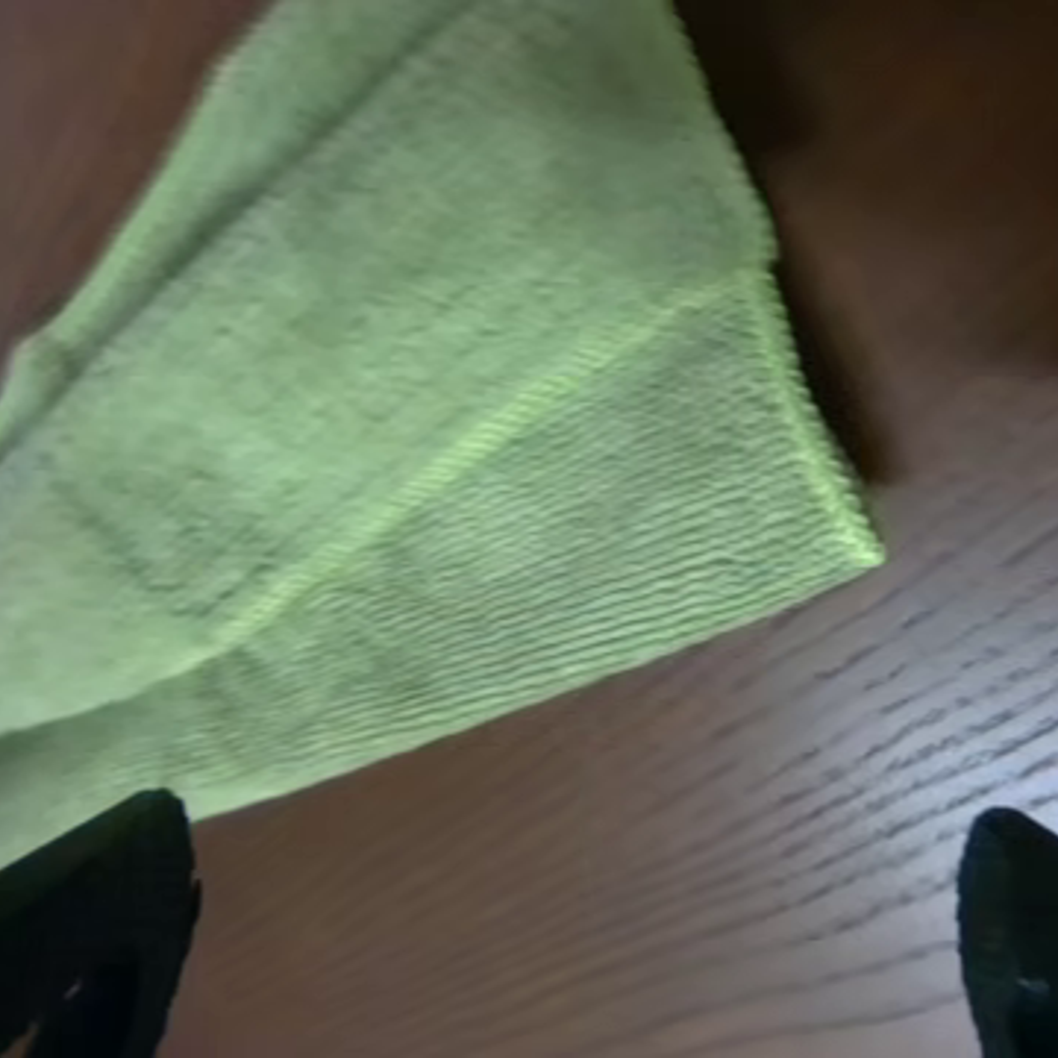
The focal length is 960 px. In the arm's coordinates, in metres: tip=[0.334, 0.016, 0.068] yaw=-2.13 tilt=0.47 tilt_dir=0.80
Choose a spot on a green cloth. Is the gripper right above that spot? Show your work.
Green cloth: pixel (392, 468)
Spot straight below the gripper: (778, 597)
Offset right in the picture ≈ -0.073 m
Offset up in the picture ≈ 0.015 m
Picture right, in the arm's axes = (cos(yaw), sin(yaw)) = (cos(-2.13), sin(-2.13)) = (-0.531, -0.848)
Picture up, in the arm's axes = (-sin(yaw), cos(yaw)) = (0.848, -0.531)
Move = offset right × picture right + offset up × picture up = -0.073 × (-0.531, -0.848) + 0.015 × (0.848, -0.531) = (0.051, 0.054) m
Goal = tip + move = (0.334, 0.016) + (0.051, 0.054) = (0.385, 0.070) m
Distance to move = √(0.051² + 0.054²) = 0.074 m
Lined up (within 0.02 m)? 0.074 ≥ 0.02, so no
